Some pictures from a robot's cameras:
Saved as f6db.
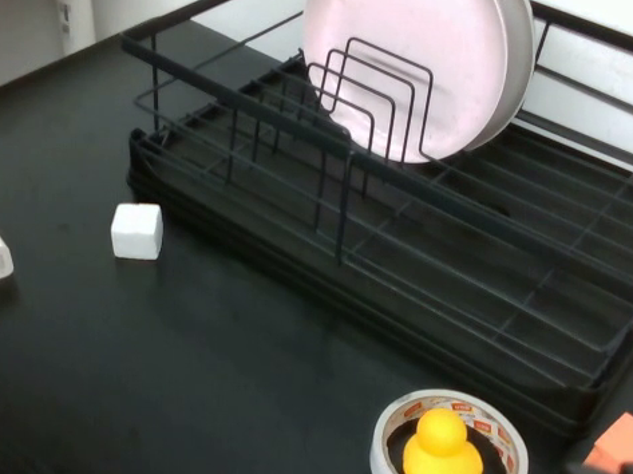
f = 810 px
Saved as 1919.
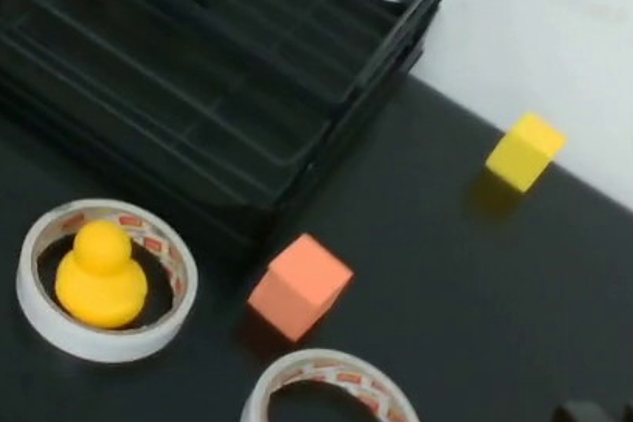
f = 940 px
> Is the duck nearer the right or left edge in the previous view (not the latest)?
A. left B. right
B
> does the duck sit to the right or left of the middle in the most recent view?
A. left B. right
A
